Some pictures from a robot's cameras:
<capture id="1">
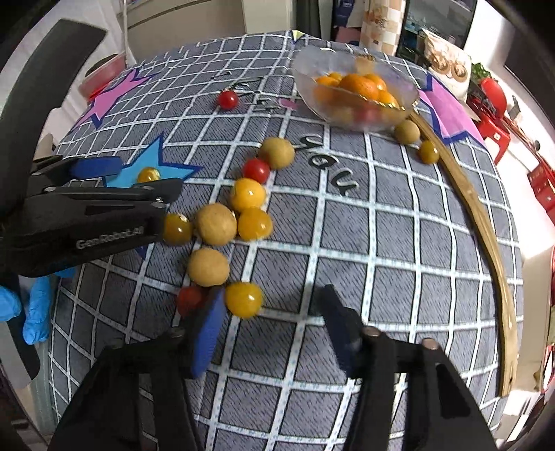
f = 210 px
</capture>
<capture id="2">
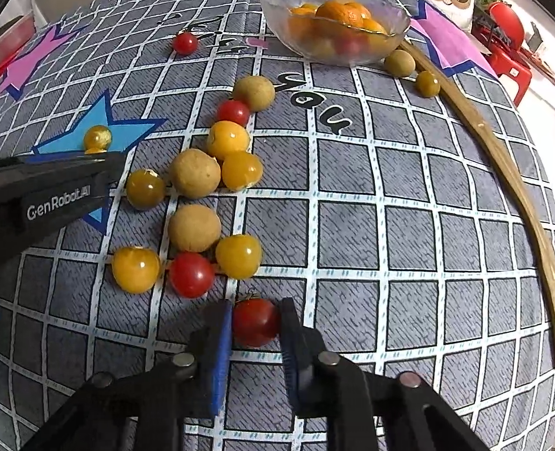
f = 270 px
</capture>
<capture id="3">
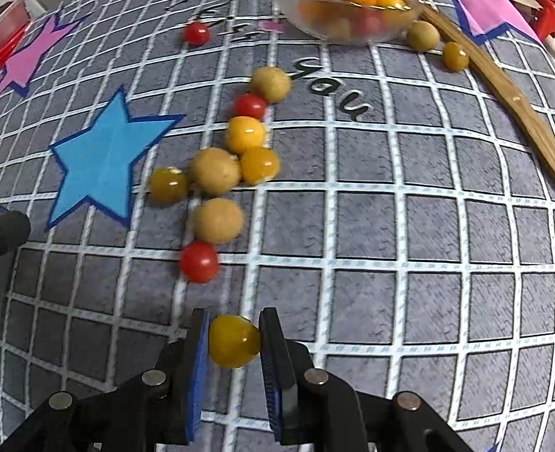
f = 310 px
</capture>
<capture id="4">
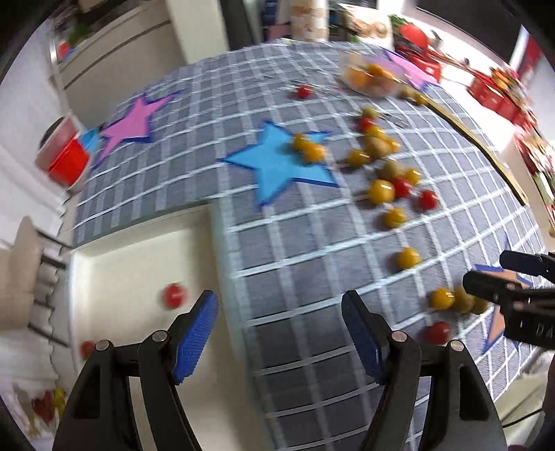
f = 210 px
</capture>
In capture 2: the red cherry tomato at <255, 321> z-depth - 4 in
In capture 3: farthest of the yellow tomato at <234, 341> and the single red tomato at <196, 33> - the single red tomato
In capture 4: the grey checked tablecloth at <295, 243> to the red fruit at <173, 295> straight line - 5 in
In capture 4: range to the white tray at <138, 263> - 7 in
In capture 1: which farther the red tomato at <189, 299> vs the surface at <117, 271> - the surface at <117, 271>
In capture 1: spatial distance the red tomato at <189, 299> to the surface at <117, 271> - 3 in
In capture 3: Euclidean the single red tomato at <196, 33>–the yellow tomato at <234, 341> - 9 in
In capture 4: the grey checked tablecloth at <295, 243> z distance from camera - 7 in
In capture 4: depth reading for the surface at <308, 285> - 7 in
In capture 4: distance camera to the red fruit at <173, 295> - 6 in
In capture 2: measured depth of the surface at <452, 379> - 4 in
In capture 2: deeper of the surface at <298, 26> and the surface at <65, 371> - the surface at <298, 26>
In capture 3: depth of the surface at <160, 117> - 8 in
